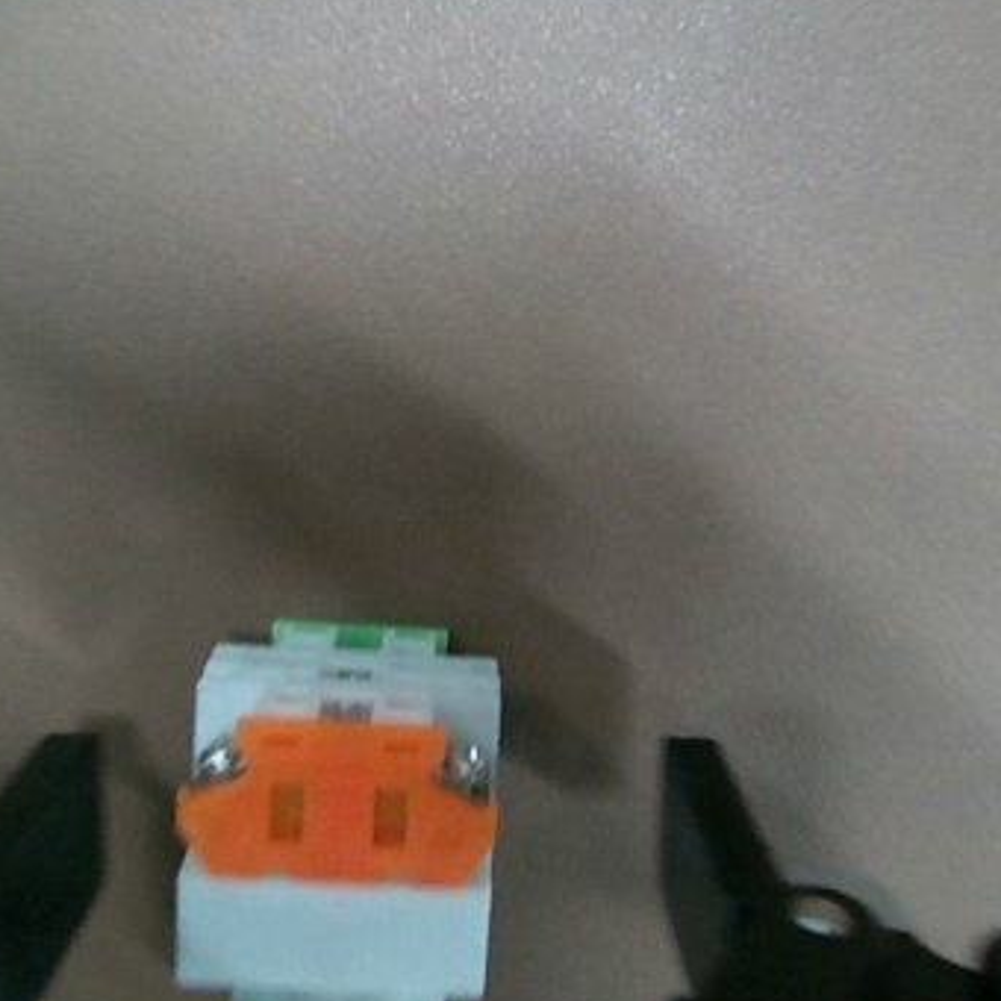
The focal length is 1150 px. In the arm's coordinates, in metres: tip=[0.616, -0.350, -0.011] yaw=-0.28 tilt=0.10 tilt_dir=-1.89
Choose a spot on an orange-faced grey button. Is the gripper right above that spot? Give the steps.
Orange-faced grey button: pixel (337, 825)
Going straight down, the gripper lands at: (382, 779)
Error right in the picture ≈ -0.003 m
Error up in the picture ≈ 0.008 m, after correcting for the viewing angle (in raw pixels, the point is below the landing spot)
Picture right, in the arm's axes = (cos(yaw), sin(yaw)) = (cos(-0.28), sin(-0.28)) = (0.961, -0.276)
Picture up, in the arm's axes = (-sin(yaw), cos(yaw)) = (0.276, 0.961)
Move = error right × picture right + error up × picture up = -0.003 × (0.961, -0.276) + 0.008 × (0.276, 0.961) = (-0.001, 0.009) m
Goal = tip + move = (0.616, -0.350) + (-0.001, 0.009) = (0.615, -0.341) m
Length of the move = √((-0.001)² + 0.009²) = 0.009 m
Lined up (within 0.02 m)? 0.009 < 0.02, so yes
